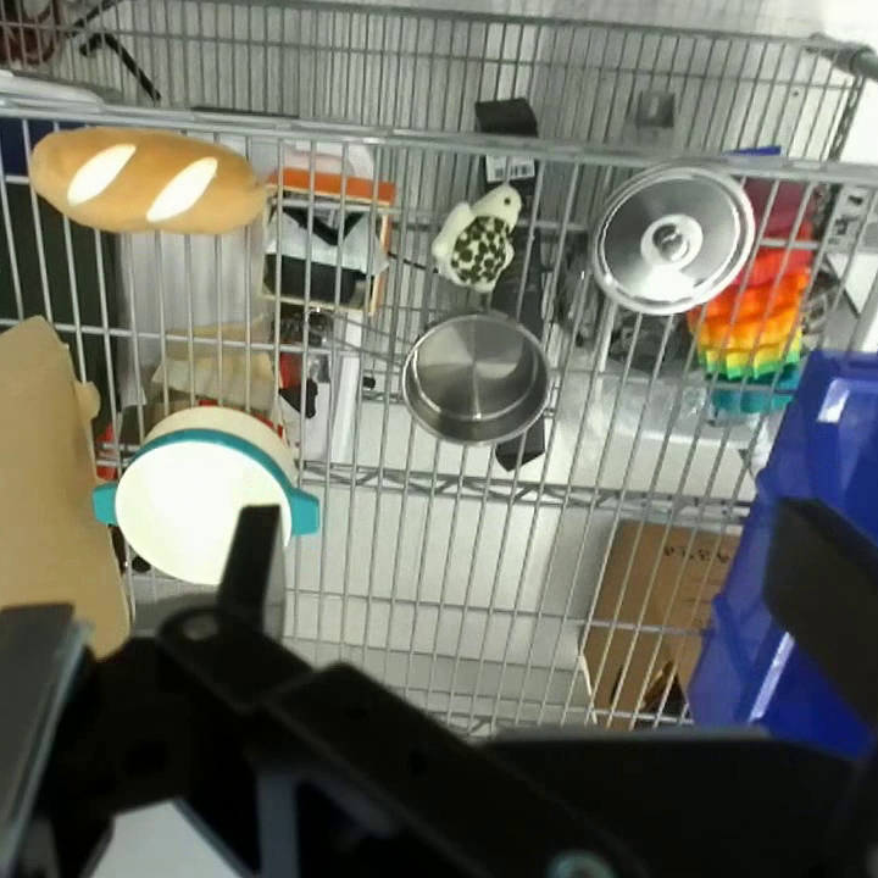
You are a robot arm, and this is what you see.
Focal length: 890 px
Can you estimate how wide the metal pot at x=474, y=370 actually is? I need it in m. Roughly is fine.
0.10
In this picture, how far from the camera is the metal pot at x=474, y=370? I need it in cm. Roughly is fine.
61
